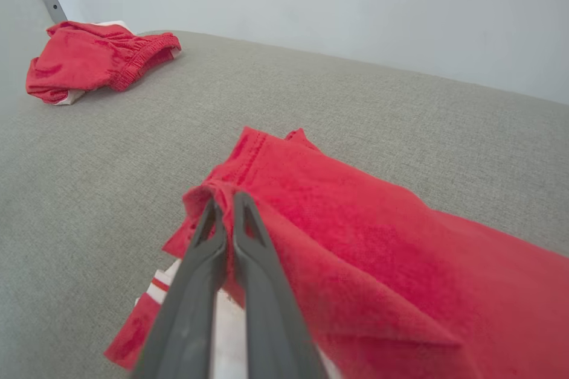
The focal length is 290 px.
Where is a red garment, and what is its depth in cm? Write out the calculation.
Location: (94, 55)
Edge pixels: (29, 68), (178, 39)
Apparent span = √((178 − 29)² + (68 − 39)²) = 152 px
True span ≈ 19.7 cm
Depth = focal length × true span ÷ apparent span = 290 × 19.7 ÷ 152 = 37.6 cm
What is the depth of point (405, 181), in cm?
21.0
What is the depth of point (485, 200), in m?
0.19
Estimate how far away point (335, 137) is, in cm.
25.2
